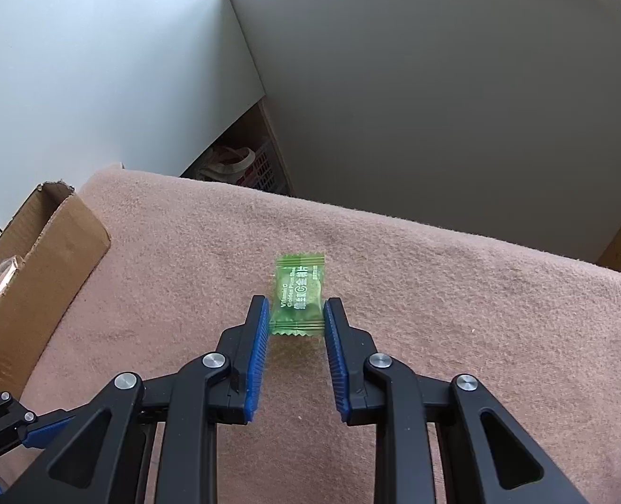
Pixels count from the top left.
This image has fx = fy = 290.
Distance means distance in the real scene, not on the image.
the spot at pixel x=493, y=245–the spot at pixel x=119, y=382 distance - 18 cm.
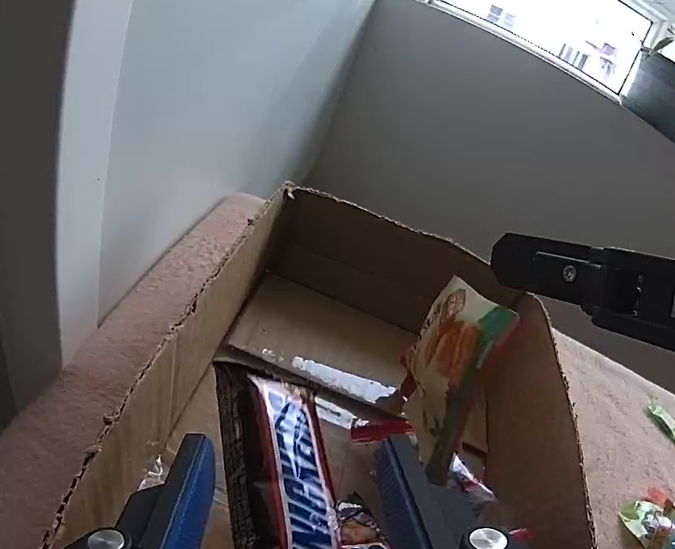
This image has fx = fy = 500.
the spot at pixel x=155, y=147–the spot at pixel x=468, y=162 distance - 63 cm.
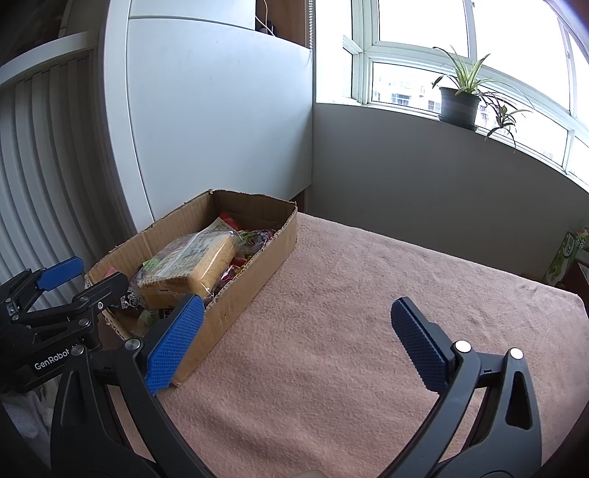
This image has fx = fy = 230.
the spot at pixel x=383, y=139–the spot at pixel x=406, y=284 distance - 56 cm.
